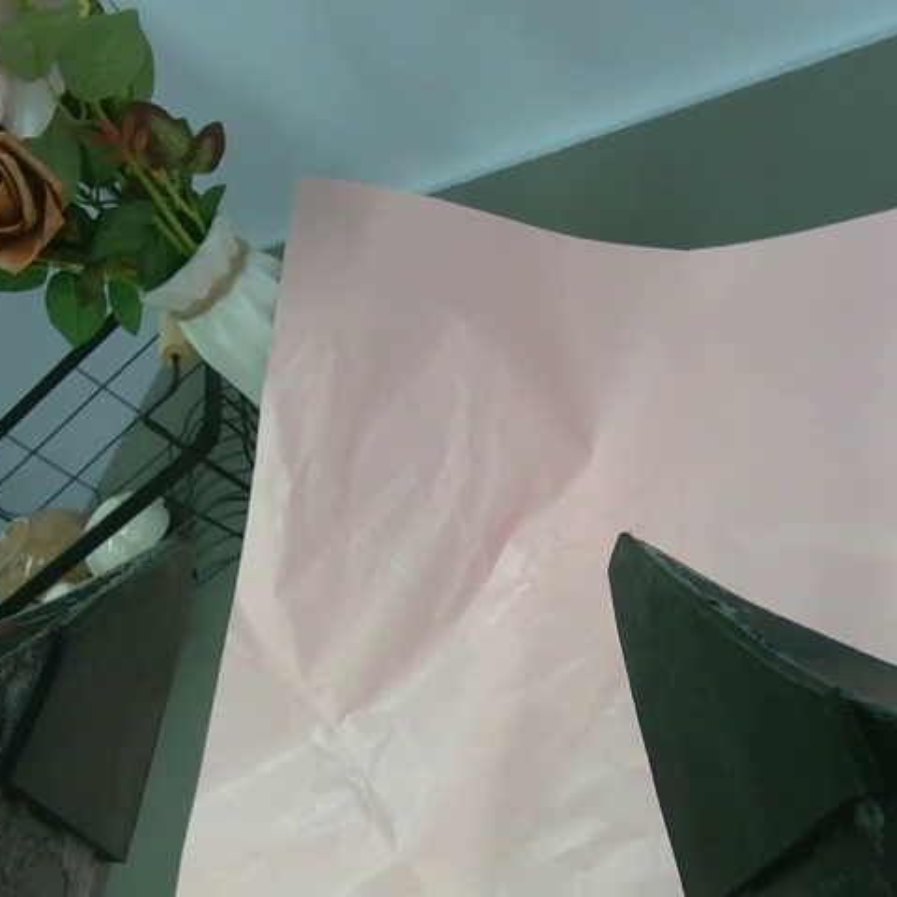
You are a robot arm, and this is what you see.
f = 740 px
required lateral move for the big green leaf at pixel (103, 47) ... left
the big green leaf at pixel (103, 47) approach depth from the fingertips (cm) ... 24
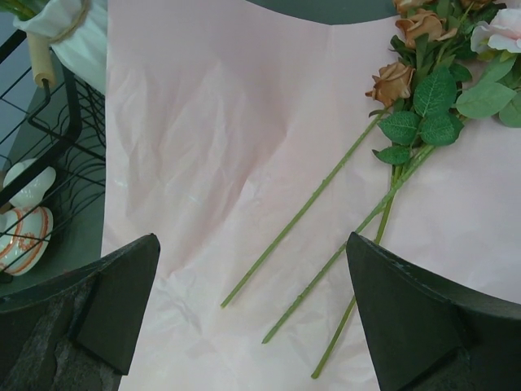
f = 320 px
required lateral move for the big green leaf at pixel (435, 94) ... right
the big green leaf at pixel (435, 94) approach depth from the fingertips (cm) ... 19
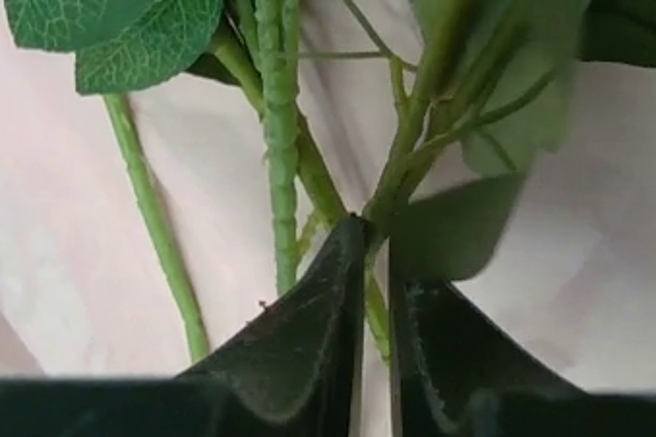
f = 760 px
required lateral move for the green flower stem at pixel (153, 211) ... left
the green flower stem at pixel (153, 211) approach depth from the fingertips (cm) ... 3
